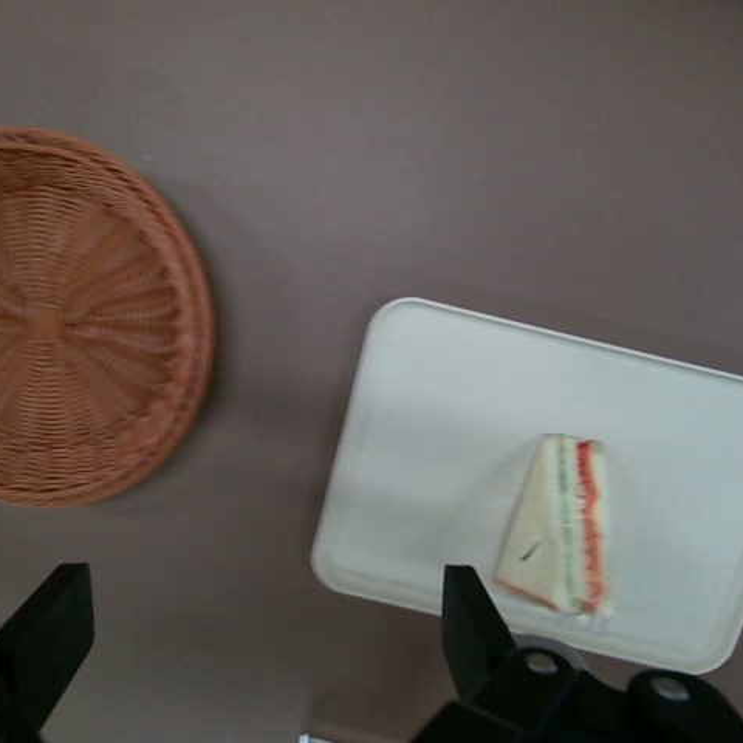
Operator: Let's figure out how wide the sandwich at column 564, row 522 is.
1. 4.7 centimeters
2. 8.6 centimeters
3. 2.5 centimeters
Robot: 2
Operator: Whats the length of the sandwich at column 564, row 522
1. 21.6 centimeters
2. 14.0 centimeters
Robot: 2
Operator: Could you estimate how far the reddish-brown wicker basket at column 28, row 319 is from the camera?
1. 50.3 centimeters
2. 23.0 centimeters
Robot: 1
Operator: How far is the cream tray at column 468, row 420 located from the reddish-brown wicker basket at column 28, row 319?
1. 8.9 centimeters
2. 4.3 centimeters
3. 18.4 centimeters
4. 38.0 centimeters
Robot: 4
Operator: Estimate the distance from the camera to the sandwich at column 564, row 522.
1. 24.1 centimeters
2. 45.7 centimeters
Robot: 2
